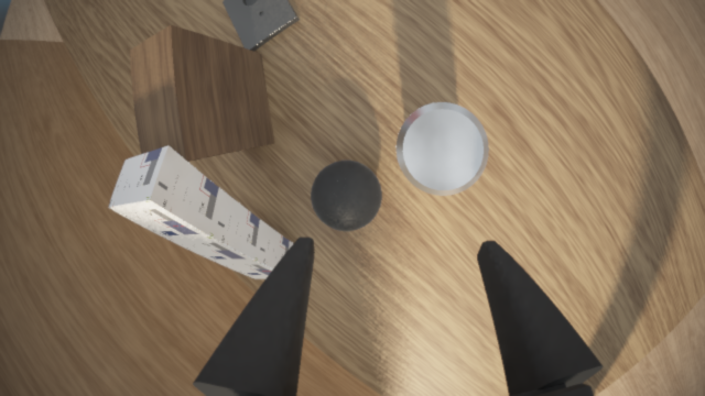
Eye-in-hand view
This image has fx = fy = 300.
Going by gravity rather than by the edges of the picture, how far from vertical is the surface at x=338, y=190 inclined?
69 degrees.
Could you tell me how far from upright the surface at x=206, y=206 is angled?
0 degrees.
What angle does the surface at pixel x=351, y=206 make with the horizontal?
22 degrees.
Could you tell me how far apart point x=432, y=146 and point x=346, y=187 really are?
105 mm.
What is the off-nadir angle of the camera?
19 degrees.
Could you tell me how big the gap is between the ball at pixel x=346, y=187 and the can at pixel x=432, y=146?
36 mm.
